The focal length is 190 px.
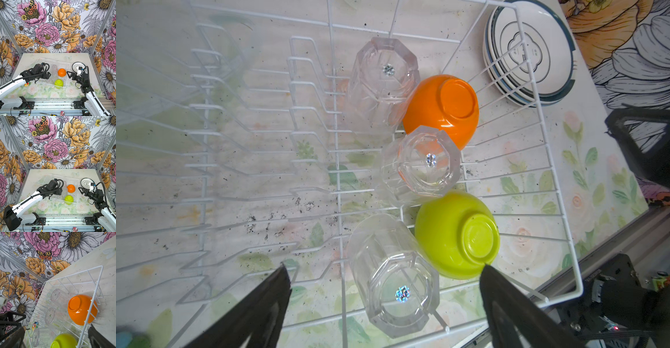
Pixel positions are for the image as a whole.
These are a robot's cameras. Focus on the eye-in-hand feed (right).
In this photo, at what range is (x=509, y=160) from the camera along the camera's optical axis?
355mm

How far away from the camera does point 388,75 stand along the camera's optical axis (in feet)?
0.637

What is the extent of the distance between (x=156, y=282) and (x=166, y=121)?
171 millimetres

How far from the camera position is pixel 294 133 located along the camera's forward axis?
0.879 ft

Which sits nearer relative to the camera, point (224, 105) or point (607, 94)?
point (224, 105)

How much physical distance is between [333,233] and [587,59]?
0.741 m

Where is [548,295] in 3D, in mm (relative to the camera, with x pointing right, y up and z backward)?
(271, -198, -325)

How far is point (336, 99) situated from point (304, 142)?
0.252 feet

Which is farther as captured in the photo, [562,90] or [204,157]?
[562,90]

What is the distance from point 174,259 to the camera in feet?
0.709

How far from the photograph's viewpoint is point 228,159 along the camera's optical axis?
0.806ft

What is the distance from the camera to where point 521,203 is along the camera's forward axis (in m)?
0.346

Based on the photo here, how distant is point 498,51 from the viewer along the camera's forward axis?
0.347m

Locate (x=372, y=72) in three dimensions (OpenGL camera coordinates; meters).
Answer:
(-0.013, 0.086, -0.189)

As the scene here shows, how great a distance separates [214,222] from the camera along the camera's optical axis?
0.757ft

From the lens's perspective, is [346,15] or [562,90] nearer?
[346,15]

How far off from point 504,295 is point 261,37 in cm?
37.8

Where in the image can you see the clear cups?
(401,289)
